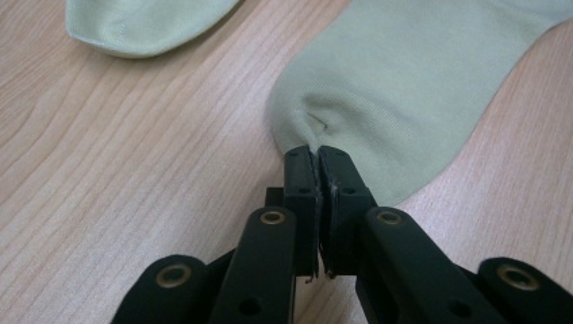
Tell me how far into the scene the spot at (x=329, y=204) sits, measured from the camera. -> 80 mm.
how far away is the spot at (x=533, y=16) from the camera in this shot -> 138 mm.
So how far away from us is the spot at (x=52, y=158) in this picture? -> 118 mm.
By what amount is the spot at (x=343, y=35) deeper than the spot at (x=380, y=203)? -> 42 mm.
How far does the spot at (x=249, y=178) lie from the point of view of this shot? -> 116 mm.
